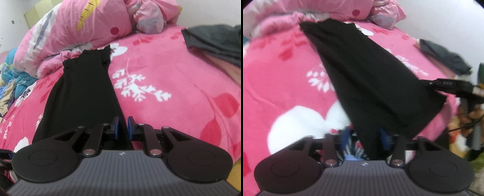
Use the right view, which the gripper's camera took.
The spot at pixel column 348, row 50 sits 269 millimetres from the camera.
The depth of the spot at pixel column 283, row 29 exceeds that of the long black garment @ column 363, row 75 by 95 millimetres.
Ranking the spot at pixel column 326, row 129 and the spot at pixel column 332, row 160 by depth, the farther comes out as the spot at pixel column 326, row 129.
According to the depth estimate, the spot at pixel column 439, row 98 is 228 millimetres from the camera.
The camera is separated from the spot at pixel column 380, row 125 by 167 millimetres.
